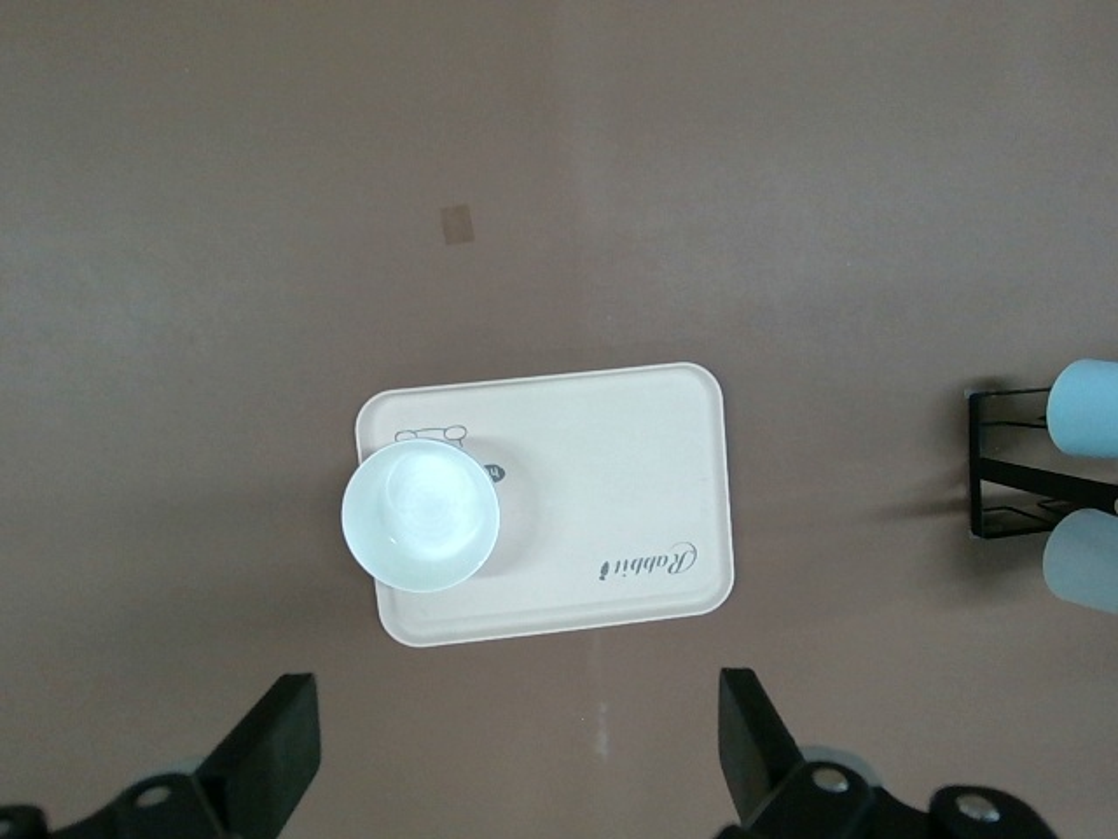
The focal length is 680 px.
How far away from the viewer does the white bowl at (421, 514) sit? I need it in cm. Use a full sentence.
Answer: Along the camera's viewing axis, the white bowl at (421, 514) is 55.7 cm out.
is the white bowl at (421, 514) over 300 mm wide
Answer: no
